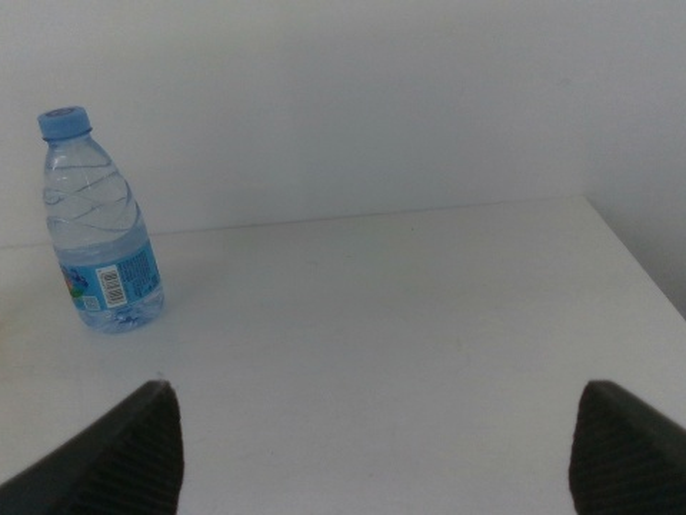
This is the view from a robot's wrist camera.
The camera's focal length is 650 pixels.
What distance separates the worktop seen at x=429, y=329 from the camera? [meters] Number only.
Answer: 0.465
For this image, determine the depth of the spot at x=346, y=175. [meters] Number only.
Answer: 0.638
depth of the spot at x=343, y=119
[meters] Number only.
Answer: 0.611
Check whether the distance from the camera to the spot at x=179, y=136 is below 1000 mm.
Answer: yes
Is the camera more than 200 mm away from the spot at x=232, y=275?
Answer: yes
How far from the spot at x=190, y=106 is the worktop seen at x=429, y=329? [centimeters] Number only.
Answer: 31.5
